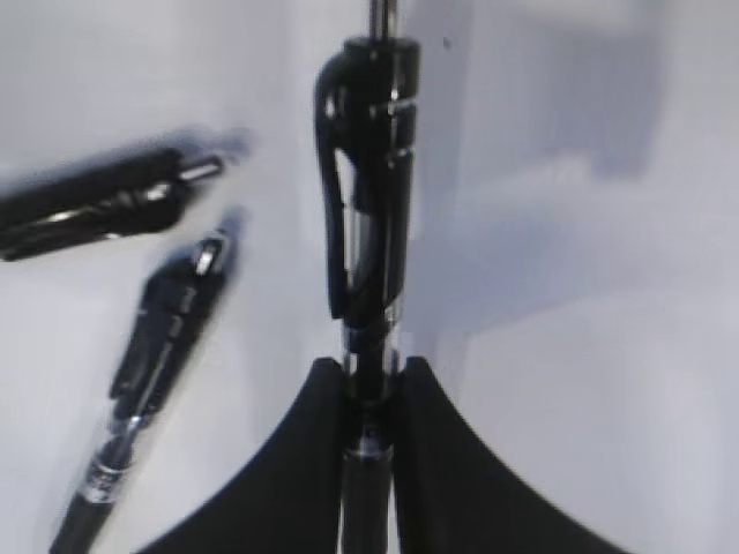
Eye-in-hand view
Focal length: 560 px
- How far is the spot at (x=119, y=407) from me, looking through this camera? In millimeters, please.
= 147
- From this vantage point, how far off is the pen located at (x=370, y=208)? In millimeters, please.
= 92
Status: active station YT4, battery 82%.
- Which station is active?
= The active station is YT4.
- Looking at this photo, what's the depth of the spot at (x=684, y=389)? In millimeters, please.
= 149
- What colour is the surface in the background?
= The surface is a pale, bluish white.
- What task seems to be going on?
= The gripper seems to be picking up or holding one of several pen-like objects.
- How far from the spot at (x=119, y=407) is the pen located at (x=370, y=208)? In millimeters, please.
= 97
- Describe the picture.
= A dark gripper is at the bottom of a blurry view, with an upright black pen-like object at its tip and two more dark pen-like objects lying to the left on a pale surface.
